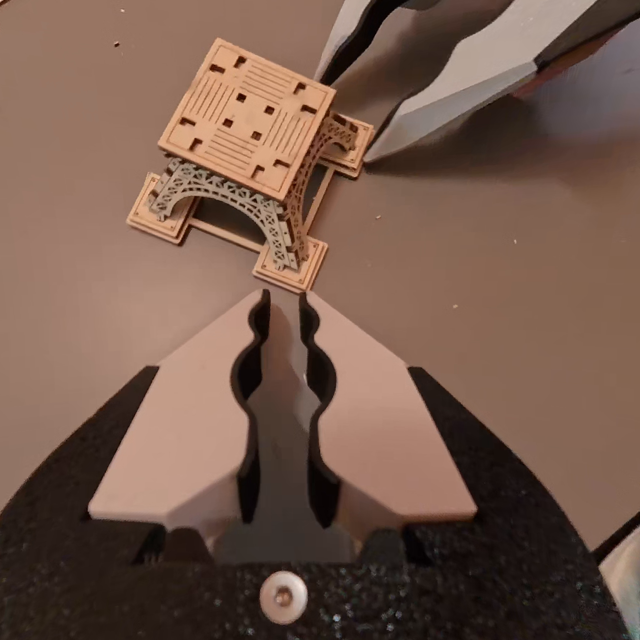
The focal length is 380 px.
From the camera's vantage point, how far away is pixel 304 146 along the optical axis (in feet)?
0.444

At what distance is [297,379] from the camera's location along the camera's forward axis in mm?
158

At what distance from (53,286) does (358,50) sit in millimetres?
160

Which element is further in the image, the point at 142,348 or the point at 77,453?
the point at 142,348

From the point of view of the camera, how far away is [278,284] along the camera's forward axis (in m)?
0.164

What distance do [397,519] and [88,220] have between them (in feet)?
0.552

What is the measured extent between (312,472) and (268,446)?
0.081m

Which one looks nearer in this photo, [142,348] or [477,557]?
[477,557]

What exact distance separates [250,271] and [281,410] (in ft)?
0.199

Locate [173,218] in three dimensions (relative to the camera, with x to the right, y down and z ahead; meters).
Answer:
(-0.063, -0.042, 0.159)

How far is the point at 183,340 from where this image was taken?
6.14 inches

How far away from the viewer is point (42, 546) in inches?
2.12

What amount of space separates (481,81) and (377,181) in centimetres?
5.2

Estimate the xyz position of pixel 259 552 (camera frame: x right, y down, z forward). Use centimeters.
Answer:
(-2.5, 9.1, 14.4)

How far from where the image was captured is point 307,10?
0.192 metres

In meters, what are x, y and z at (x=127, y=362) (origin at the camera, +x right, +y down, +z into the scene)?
(-0.081, 0.018, 0.151)

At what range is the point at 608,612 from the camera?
54 millimetres

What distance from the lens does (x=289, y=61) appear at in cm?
18.6

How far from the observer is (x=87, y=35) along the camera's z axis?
0.176 meters

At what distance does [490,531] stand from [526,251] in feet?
0.486
